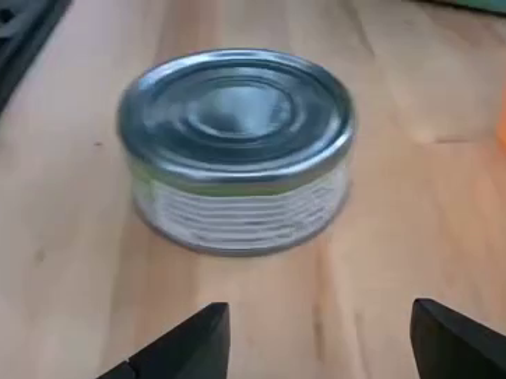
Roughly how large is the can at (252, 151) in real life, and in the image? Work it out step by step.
Real span ≈ 7.0 cm
Edges: (126, 151), (348, 151)
Span in pixels = 348 − 126 = 222 px
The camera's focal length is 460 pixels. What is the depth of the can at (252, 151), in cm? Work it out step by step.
Depth = focal length × real span ÷ span in pixels = 460 × 7.0 ÷ 222 = 14.5 cm
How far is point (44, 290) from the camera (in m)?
0.144
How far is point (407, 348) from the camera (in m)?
0.134
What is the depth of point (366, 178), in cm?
18.6
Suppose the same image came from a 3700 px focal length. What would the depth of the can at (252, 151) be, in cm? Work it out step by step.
Depth = focal length × real span ÷ span in pixels = 3700 × 7.0 ÷ 222 = 116.7 cm
